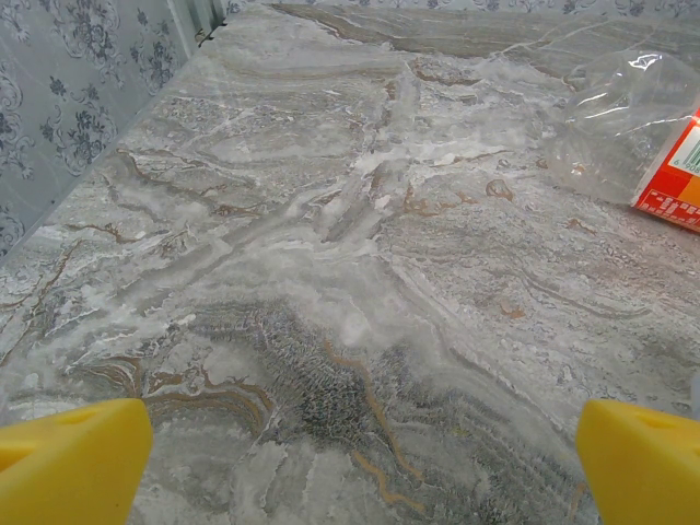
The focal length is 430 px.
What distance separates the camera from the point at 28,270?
0.209 metres

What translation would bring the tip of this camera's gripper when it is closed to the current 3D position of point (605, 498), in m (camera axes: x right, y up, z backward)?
(0.048, -0.011, 0.009)

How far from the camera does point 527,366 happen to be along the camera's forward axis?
0.163 metres

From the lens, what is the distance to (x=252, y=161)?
0.823 ft

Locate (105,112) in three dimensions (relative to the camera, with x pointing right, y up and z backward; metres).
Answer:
(-0.203, 0.123, -0.345)

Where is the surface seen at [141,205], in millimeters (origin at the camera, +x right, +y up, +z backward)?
(-117, 32, -233)

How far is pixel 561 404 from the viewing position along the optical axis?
0.153m

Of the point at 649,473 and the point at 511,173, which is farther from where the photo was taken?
the point at 511,173

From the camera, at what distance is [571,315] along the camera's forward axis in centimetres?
17.5

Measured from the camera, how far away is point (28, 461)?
6.5cm

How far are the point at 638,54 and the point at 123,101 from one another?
1.320ft

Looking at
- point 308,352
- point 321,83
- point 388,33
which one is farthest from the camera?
point 388,33

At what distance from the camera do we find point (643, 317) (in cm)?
17.3

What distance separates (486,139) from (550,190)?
52 millimetres

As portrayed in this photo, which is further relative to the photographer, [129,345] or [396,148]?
[396,148]

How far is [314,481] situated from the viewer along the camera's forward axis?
0.143 meters

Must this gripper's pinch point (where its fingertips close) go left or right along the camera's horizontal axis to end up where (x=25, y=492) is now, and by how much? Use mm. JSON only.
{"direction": "left", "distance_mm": 49}

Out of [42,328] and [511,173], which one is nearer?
[42,328]

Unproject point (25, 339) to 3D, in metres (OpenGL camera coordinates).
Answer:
(-0.143, -0.033, -0.184)

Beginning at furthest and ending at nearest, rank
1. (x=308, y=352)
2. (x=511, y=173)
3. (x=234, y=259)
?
(x=511, y=173) > (x=234, y=259) > (x=308, y=352)

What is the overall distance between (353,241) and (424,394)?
81 millimetres

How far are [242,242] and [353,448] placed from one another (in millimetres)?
113

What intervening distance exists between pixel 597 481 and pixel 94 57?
0.403 m

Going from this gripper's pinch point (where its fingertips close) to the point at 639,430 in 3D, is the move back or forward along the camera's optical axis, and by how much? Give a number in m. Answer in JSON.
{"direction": "back", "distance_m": 0.019}

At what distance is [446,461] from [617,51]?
313mm

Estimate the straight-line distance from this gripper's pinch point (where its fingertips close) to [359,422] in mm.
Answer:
65

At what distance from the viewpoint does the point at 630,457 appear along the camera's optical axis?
7.6cm
